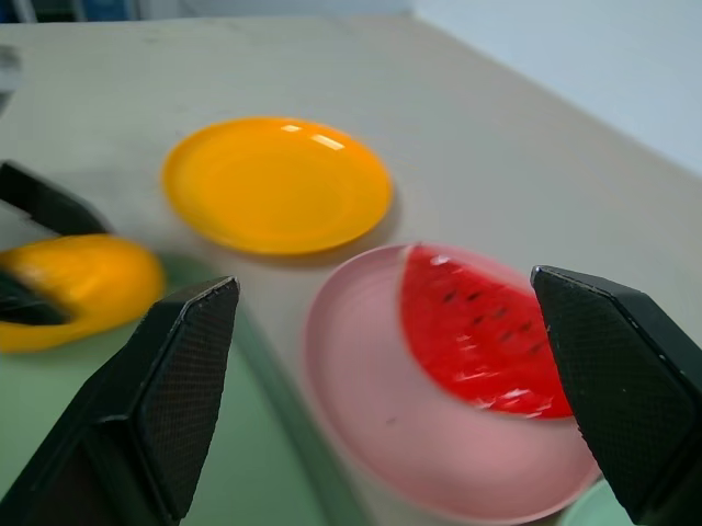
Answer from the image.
Which is closer to where the photo was taken from, the point at (373, 162) or the point at (47, 263)?
the point at (47, 263)
Which one is more in the foreground, the point at (564, 355) or the point at (622, 132)?
the point at (564, 355)
I'm wondering how far the point at (271, 193) is from the point at (601, 340). I need it in cm.
33.0 cm
Camera-wise, the point at (271, 193) or the point at (276, 246), which is closer?
the point at (276, 246)
camera to the point at (601, 340) distance pls
I need it in cm.
7.5 cm
